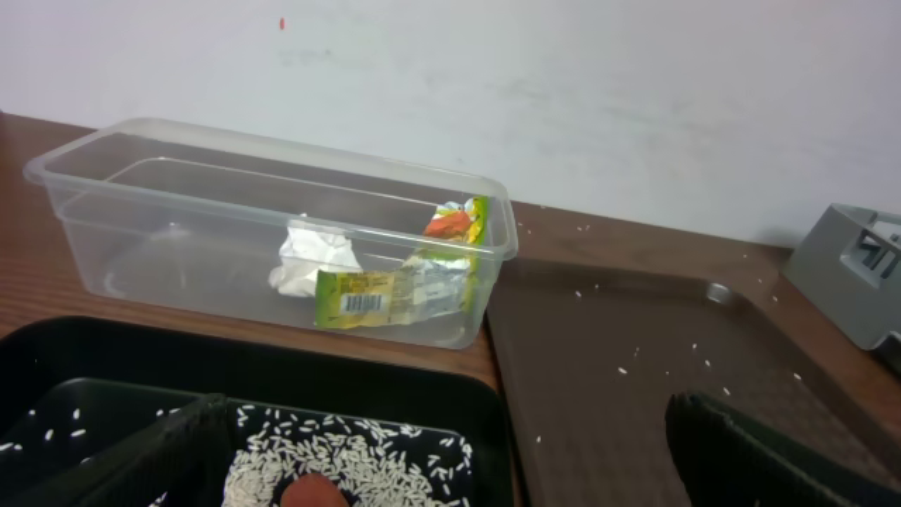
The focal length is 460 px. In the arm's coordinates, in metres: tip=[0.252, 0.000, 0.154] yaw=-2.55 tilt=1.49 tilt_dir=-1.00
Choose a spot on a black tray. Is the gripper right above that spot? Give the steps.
Black tray: at (117, 371)
Spot straight below the gripper: below the image
Gap right in the image ~ -0.173 m
Gap up in the image ~ 0.134 m
Image right, in the arm's axes = (cos(yaw), sin(yaw)) = (cos(-2.55), sin(-2.55)) = (-0.830, -0.558)
Image up, in the arm's axes = (-sin(yaw), cos(yaw)) = (0.558, -0.830)
Move = gap right * image right + gap up * image up = -0.173 * (-0.830, -0.558) + 0.134 * (0.558, -0.830) = (0.218, -0.015) m
Target = tip + move = (0.252, 0.000) + (0.218, -0.015) = (0.470, -0.015) m
Length of the move = sqrt(0.218**2 + (-0.015)**2) = 0.219 m
Lined up (within 0.02 m)? 0.219 >= 0.02, so no
